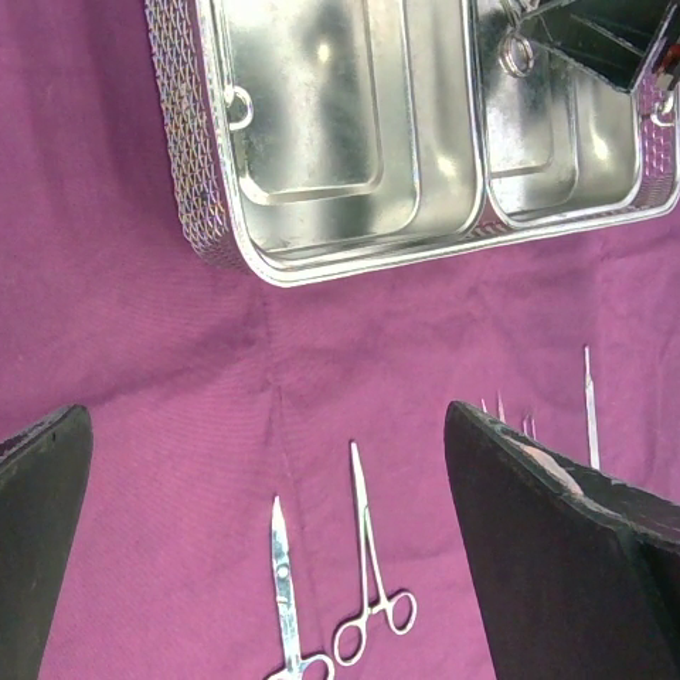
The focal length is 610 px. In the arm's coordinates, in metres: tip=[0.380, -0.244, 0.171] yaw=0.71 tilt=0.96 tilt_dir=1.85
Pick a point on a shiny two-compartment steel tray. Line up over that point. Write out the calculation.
Shiny two-compartment steel tray: at (390, 140)
Spot straight below the gripper: (96, 369)
Gap right in the image ≈ 0.166 m
Gap up in the image ≈ 0.124 m
Image right, in the arm's axes = (cos(yaw), sin(yaw)) = (cos(0.71), sin(0.71)) = (0.758, 0.652)
Image up, in the arm's axes = (-sin(yaw), cos(yaw)) = (-0.652, 0.758)
Move = gap right * image right + gap up * image up = 0.166 * (0.758, 0.652) + 0.124 * (-0.652, 0.758) = (0.045, 0.202) m
Target = tip + move = (0.380, -0.244) + (0.045, 0.202) = (0.425, -0.042) m
Distance to move = sqrt(0.045^2 + 0.202^2) = 0.207 m
Lined up before the move (within 0.02 m)? 0.207 >= 0.02, so no
